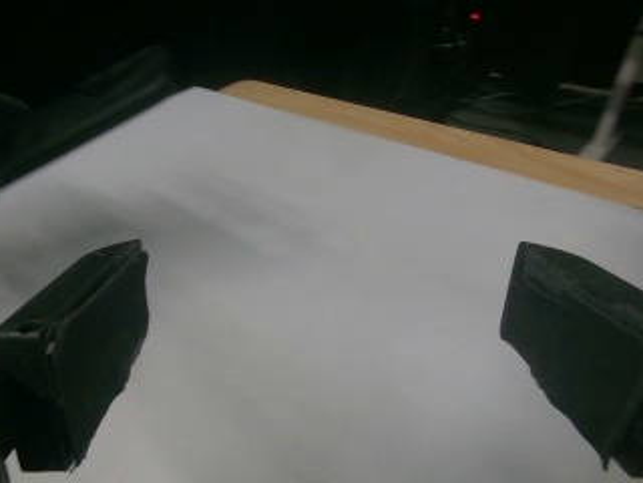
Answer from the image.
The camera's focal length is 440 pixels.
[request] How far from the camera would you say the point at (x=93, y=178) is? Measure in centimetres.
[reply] 43.9cm
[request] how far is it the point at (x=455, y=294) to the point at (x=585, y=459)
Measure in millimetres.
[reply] 111mm
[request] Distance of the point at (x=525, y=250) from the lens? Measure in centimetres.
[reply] 8.8cm
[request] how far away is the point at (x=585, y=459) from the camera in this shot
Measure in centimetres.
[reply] 21.5cm
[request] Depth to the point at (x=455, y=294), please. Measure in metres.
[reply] 0.297m
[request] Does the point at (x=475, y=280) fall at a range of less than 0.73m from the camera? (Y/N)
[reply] Y
